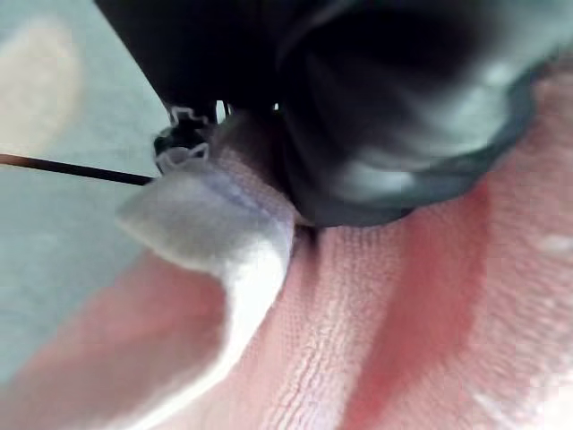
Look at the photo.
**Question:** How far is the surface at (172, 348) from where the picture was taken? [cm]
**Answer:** 10.5 cm

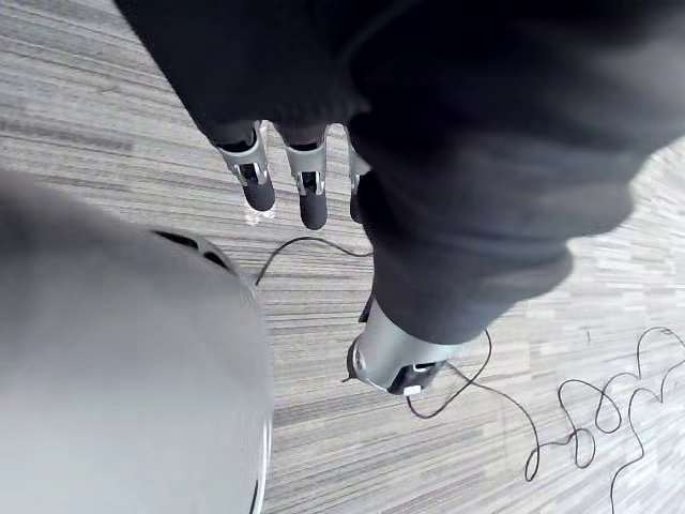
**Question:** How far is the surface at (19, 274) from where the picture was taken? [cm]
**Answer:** 9.7 cm

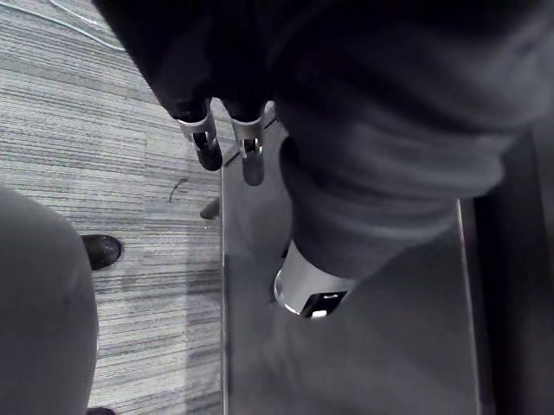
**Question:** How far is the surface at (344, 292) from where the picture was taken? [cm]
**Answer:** 9.8 cm

